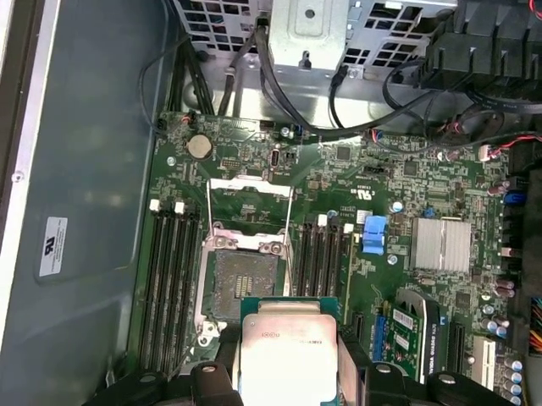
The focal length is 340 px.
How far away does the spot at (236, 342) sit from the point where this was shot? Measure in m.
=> 0.136
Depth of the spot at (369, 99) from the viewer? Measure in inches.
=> 12.1
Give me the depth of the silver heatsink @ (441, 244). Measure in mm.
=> 270
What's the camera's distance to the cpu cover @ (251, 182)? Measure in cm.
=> 28.5
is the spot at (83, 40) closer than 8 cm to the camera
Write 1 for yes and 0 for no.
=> 0
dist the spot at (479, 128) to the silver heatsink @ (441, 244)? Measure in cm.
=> 11.2
